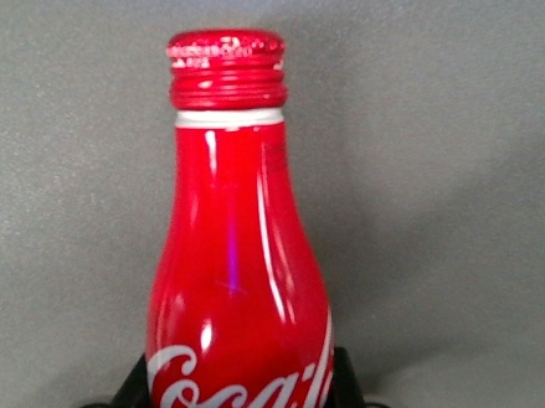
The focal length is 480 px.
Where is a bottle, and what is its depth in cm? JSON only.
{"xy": [241, 335], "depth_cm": 10.2}
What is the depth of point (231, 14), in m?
0.133
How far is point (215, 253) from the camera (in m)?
0.102
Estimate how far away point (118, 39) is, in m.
0.136
